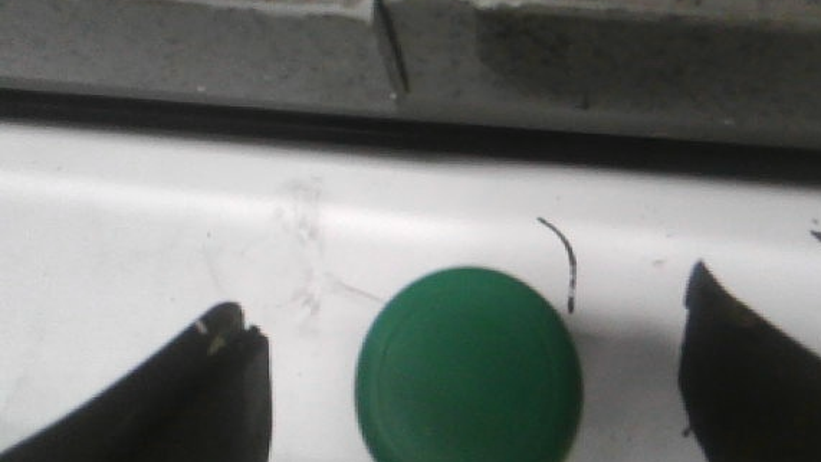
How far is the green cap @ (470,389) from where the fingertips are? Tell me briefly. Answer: From the end effector fingertips to the green cap @ (470,389) it is 7 mm.
